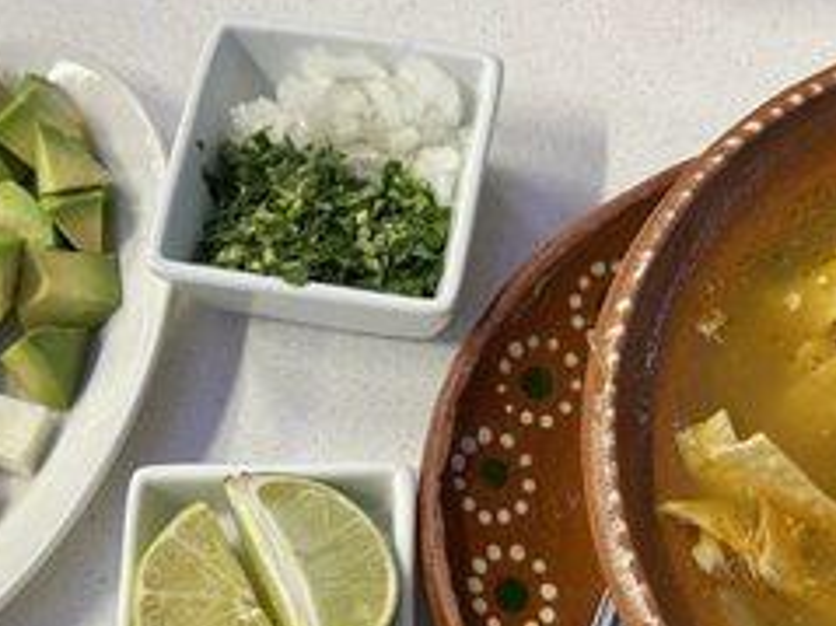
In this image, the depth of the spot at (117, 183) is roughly 648 millimeters.
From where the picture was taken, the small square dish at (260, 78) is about 643 millimeters away.
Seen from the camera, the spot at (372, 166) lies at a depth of 632 millimeters.
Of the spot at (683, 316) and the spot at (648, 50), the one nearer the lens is the spot at (683, 316).
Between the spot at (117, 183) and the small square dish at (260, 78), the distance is 47 millimeters.
